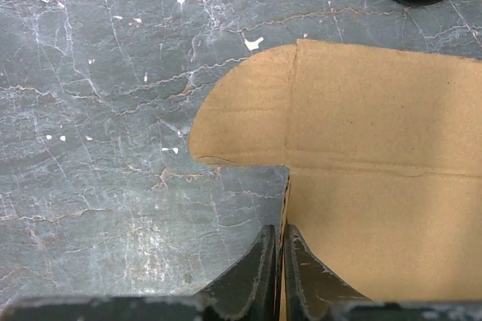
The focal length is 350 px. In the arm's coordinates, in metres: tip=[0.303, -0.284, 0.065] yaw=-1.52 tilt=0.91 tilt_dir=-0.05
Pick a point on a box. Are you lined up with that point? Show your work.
Box: at (450, 153)
Where the gripper would land if it went straight down: (269, 224)
Error right in the image ≈ 0.071 m
Error up in the image ≈ 0.034 m
Image right, in the arm's axes = (cos(yaw), sin(yaw)) = (cos(-1.52), sin(-1.52)) = (0.051, -0.999)
Image up, in the arm's axes = (-sin(yaw), cos(yaw)) = (0.999, 0.051)
Move = error right · image right + error up · image up = 0.071 · (0.051, -0.999) + 0.034 · (0.999, 0.051) = (0.038, -0.069) m
Target = tip + move = (0.303, -0.284) + (0.038, -0.069) = (0.341, -0.353) m
Distance to move = √(0.038² + (-0.069)²) = 0.079 m
Lined up (within 0.02 m)? 0.079 ≥ 0.02, so no
